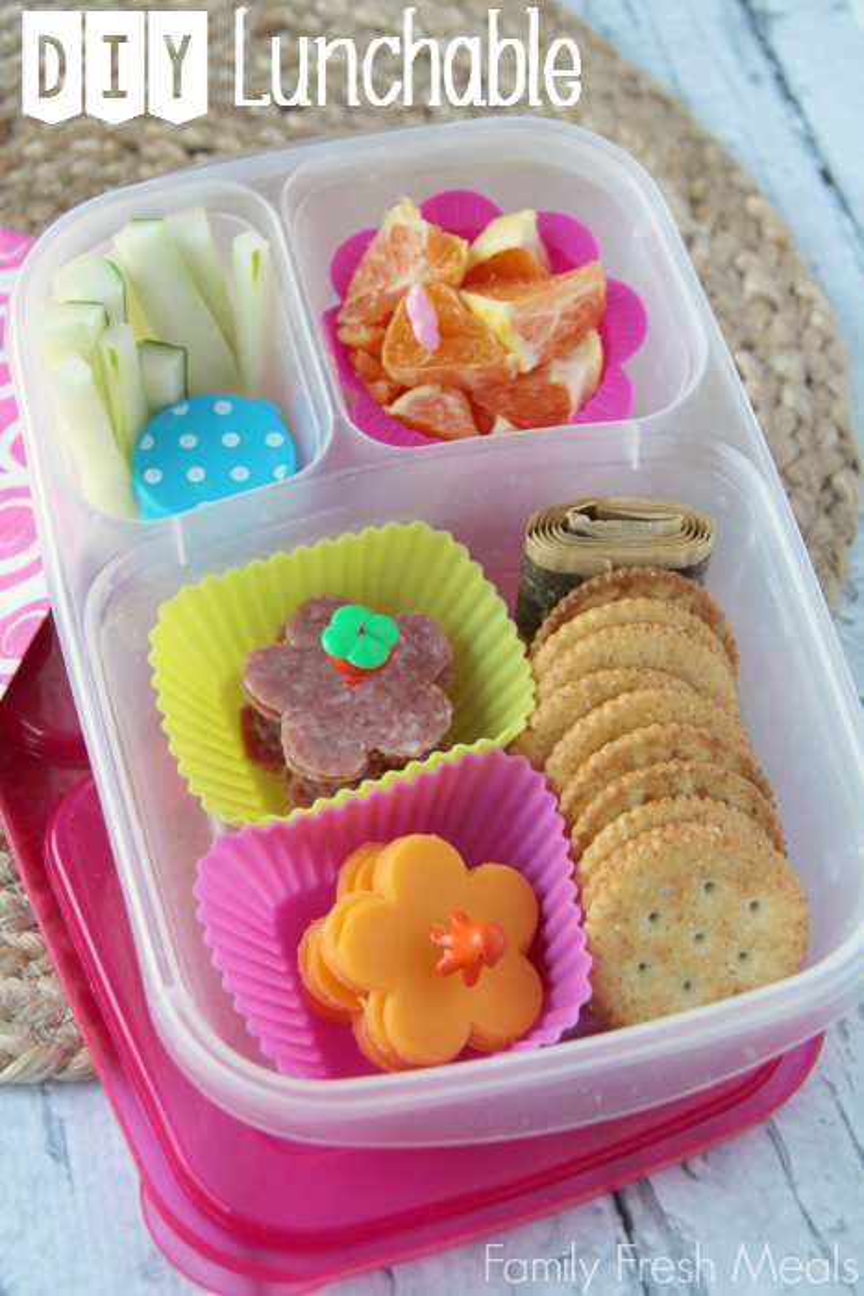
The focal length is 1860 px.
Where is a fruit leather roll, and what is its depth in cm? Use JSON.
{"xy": [605, 548], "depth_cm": 41.5}
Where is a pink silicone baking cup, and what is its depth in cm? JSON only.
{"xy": [306, 882], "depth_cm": 41.1}
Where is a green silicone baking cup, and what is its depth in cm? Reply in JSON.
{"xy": [272, 597], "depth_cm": 43.1}
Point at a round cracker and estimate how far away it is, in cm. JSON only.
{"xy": [691, 922], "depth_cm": 38.0}
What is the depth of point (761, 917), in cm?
38.3
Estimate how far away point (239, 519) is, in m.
0.428
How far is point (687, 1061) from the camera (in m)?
0.371
